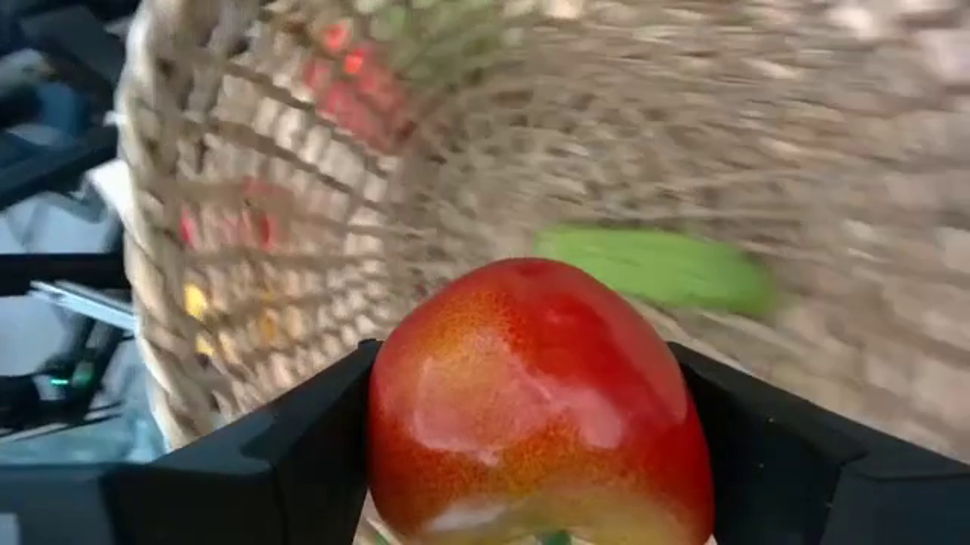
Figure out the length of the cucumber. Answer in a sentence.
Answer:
The true length of the cucumber, not its pixel size, is 131 millimetres.
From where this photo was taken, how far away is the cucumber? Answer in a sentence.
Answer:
The distance from the camera to the cucumber is 260 millimetres.
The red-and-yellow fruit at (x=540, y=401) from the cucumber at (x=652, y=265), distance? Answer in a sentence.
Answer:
Going straight from the red-and-yellow fruit to the cucumber covers 210 millimetres.
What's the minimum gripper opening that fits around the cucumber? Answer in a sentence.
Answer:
The true width of the cucumber is 39 millimetres.
